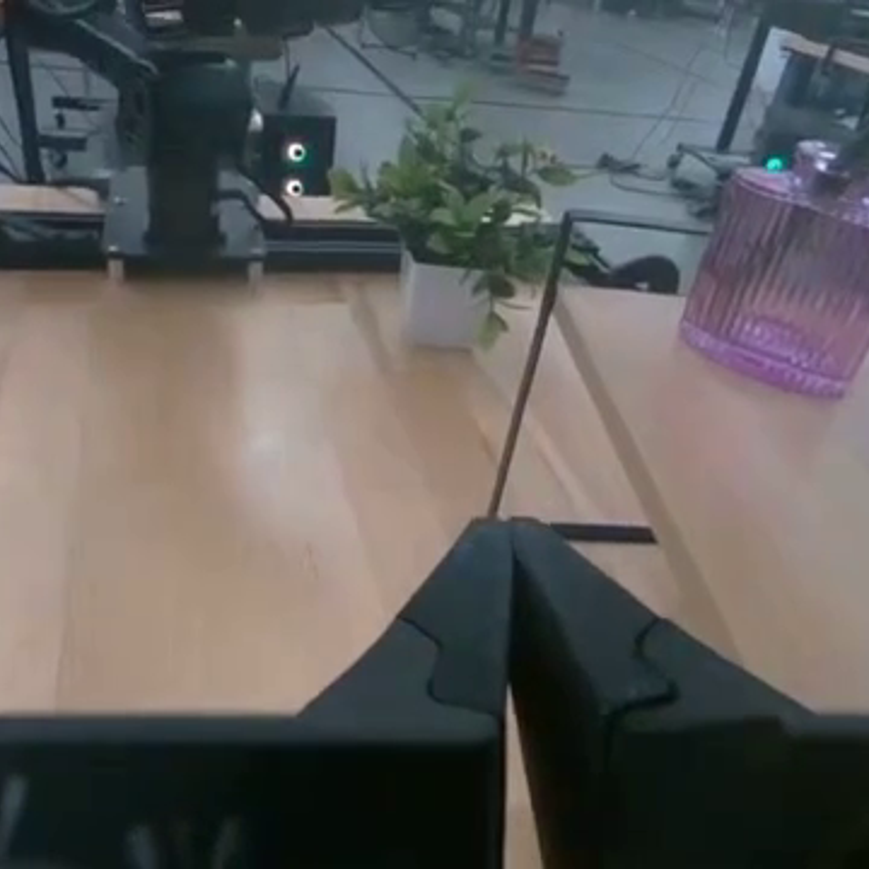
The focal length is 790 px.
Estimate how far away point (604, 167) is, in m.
4.131
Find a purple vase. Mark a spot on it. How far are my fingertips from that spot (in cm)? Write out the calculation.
Where the fingertips would meet: pixel (507, 563), depth ≈ 10.9 cm
Purple vase: pixel (807, 264), depth ≈ 27.8 cm
Ahead = object depth − fingertip depth = 27.8 − 10.9 = 16.9 cm
Right of the fingertips ≈ 12.4 cm
Down from the fingertips ≈ -7.8 cm
Distance = √(ahead² + right² + down²) = √(16.9² + 12.4² + (-7.8)²) = 22.4 cm
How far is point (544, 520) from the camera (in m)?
0.440
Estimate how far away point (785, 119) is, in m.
3.539
